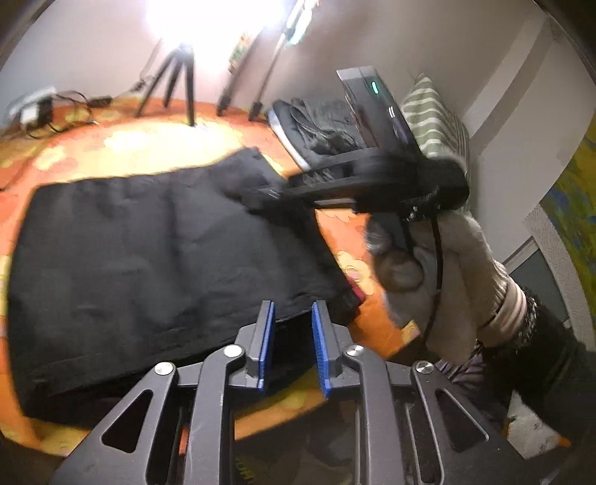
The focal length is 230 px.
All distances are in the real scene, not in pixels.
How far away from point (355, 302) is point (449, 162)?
152 millimetres

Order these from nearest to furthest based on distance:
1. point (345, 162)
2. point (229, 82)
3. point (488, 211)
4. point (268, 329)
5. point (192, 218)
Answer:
point (268, 329)
point (345, 162)
point (192, 218)
point (229, 82)
point (488, 211)

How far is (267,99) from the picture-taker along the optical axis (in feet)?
1.733

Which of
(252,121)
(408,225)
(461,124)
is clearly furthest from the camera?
(461,124)

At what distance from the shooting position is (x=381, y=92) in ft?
0.397

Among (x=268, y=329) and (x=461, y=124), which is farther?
(x=461, y=124)

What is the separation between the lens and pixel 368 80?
124 mm

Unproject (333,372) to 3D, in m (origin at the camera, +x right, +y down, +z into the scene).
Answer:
(0.014, 0.044, 0.072)

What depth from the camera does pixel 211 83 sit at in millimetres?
423

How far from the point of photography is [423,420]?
4.4 cm

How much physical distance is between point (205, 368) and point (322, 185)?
0.375 feet

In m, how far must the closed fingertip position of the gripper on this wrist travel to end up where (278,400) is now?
0.094

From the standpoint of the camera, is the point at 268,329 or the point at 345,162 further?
the point at 345,162

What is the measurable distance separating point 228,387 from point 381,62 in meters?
0.831

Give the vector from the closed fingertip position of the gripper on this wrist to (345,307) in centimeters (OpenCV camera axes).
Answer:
(4.8, 2.0, 7.5)

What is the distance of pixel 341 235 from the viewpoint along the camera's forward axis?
345mm

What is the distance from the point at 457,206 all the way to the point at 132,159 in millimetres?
367

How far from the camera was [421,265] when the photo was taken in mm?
143

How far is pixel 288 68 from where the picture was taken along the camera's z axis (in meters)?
0.470

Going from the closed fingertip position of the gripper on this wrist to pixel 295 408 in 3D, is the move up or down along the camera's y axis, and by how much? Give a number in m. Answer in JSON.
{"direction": "down", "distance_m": 0.099}

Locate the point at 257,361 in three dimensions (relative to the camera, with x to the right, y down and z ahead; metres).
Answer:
(-0.013, 0.039, 0.072)

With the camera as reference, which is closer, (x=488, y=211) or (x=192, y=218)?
(x=192, y=218)

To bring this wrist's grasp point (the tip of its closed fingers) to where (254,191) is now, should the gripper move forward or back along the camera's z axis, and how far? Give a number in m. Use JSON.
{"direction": "forward", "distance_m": 0.073}

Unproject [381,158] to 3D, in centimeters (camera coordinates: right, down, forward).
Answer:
(4.8, -4.9, 11.2)

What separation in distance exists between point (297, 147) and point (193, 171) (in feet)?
0.748

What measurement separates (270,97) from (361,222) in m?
0.425

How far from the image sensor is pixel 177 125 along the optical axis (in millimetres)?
345
